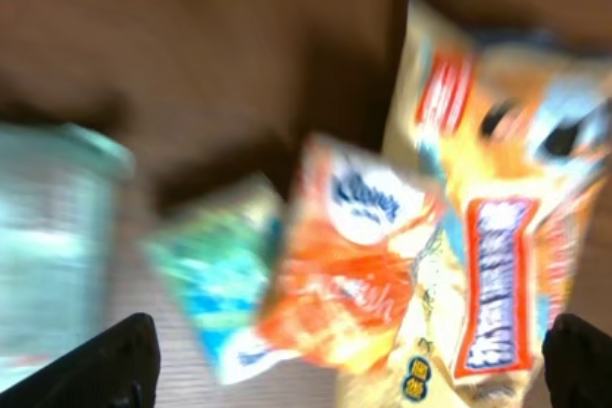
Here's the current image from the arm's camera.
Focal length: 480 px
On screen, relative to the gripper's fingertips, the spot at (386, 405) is lower.
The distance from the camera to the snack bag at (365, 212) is 155 mm.
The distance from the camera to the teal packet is 174 mm.
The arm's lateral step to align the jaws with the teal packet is 48 mm left.
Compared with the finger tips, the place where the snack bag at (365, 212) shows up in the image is higher.
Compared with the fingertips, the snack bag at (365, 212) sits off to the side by 7 mm right.
